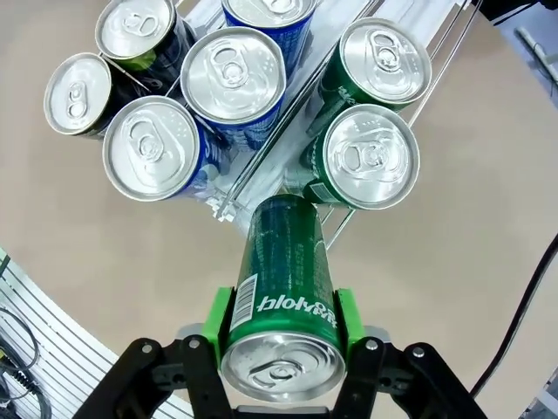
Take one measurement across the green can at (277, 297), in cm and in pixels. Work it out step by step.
Physical size: about 4.2 cm
Edge pixels: (237, 289), (334, 309)
Apparent size = sqrt((334 - 237)^2 + (309 - 289)^2) = 99 px
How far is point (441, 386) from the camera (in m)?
0.08
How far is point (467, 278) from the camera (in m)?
0.31
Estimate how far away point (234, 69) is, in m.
0.14
